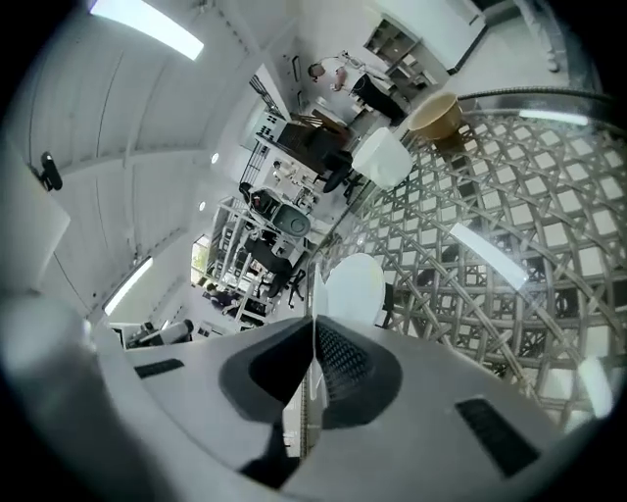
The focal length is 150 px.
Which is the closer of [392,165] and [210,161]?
[392,165]

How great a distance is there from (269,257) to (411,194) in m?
2.243

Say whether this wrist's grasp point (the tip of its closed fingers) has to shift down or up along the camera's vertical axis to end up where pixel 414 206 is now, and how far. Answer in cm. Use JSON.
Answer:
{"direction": "up", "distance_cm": 11.8}

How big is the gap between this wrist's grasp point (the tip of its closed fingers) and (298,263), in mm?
3005

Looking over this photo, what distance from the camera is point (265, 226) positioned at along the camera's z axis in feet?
8.352

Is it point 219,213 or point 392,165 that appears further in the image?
point 219,213

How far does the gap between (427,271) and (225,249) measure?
11.311 feet

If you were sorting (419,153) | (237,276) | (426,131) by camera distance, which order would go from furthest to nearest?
1. (237,276)
2. (419,153)
3. (426,131)

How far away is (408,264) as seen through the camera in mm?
187

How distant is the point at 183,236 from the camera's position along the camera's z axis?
2.935 meters

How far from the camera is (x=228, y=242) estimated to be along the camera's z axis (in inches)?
110.82

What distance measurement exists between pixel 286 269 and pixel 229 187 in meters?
2.040

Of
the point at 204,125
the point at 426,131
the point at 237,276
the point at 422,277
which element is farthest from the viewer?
the point at 237,276

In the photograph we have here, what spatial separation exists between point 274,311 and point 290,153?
15.229ft

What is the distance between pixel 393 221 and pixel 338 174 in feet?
6.130

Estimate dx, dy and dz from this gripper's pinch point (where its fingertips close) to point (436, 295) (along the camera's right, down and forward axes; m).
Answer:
(0.140, 0.003, 0.026)

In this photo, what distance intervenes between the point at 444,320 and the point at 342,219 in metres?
0.370

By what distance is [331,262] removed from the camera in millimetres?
394

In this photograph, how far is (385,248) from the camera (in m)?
0.242

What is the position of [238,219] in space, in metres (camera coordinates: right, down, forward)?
(-1.394, -0.465, 2.449)

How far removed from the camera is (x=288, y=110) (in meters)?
4.620

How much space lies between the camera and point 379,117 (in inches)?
81.71

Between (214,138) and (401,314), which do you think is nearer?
(401,314)

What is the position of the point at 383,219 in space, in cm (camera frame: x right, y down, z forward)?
(13.4, -5.2, 27.8)

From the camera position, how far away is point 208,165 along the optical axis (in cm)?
241.2

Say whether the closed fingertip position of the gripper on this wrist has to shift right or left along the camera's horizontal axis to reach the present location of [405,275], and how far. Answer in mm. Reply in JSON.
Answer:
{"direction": "right", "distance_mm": 129}

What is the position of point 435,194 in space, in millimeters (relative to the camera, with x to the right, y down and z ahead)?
(184, -78, 186)
